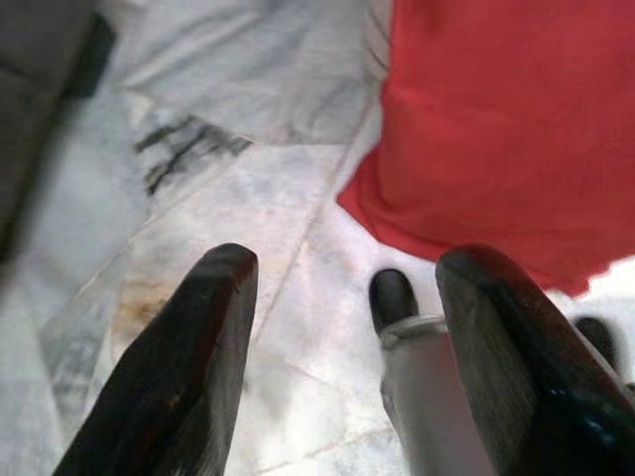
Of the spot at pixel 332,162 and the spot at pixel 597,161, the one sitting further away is the spot at pixel 332,162.
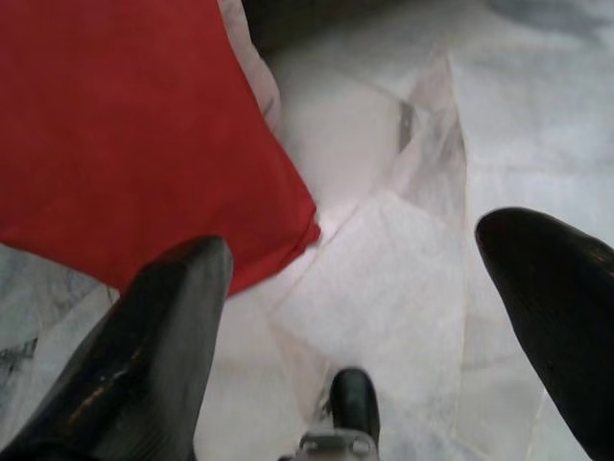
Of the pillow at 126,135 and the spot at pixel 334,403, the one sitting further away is the spot at pixel 334,403.
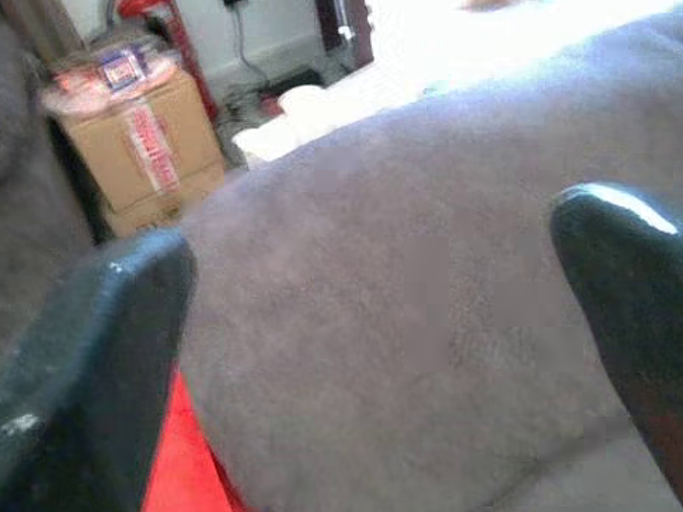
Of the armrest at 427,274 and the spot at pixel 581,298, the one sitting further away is the armrest at 427,274.
